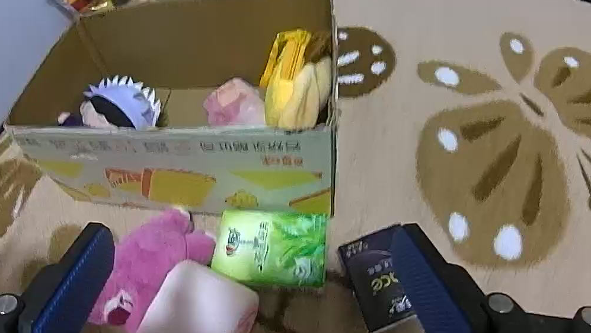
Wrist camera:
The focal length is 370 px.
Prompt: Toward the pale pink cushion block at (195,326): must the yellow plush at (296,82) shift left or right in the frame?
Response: left

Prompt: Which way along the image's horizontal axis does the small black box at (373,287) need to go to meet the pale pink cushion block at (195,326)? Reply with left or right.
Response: left

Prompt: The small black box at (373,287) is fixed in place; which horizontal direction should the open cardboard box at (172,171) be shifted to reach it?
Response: right

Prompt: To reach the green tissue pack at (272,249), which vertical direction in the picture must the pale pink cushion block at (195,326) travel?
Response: up

